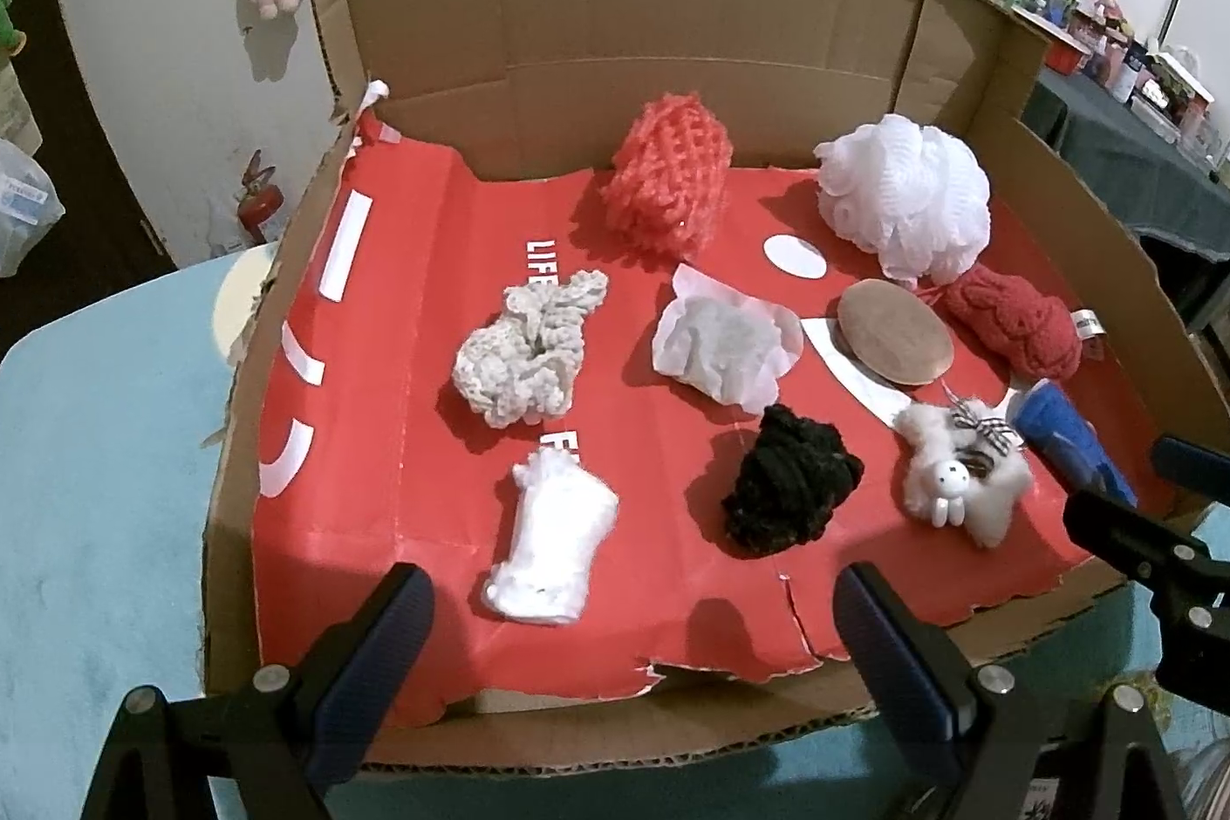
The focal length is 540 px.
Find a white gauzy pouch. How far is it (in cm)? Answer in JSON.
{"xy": [723, 344], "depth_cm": 18.5}
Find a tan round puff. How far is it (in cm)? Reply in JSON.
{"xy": [893, 332], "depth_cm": 19.9}
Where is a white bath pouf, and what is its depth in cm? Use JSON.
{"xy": [906, 195], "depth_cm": 19.9}
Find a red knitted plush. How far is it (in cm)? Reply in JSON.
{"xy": [1020, 322], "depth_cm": 19.3}
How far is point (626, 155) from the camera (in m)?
0.205
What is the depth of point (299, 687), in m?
0.064
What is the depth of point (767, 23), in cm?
20.1
